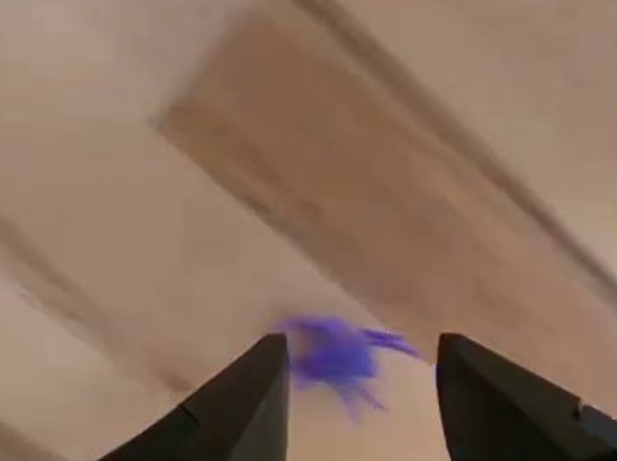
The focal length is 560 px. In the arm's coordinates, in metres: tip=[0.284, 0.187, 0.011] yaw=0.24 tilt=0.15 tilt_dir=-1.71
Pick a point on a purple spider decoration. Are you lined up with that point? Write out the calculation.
Purple spider decoration: pixel (332, 361)
Going straight down, the gripper lands at: (370, 303)
Offset right in the picture: about -0.008 m
Offset up in the picture: about -0.016 m
Picture right, in the arm's axes = (cos(yaw), sin(yaw)) = (cos(0.24), sin(0.24)) = (0.971, 0.238)
Picture up, in the arm's axes = (-sin(yaw), cos(yaw)) = (-0.238, 0.971)
Move = offset right * picture right + offset up * picture up = -0.008 * (0.971, 0.238) + (-0.016) * (-0.238, 0.971) = (-0.004, -0.017) m
New position = tip + move = (0.284, 0.187) + (-0.004, -0.017) = (0.280, 0.170) m
Length of the move = sqrt((-0.004)^2 + (-0.017)^2) = 0.017 m
Lined up (within 0.02 m)? 0.017 < 0.02, so yes
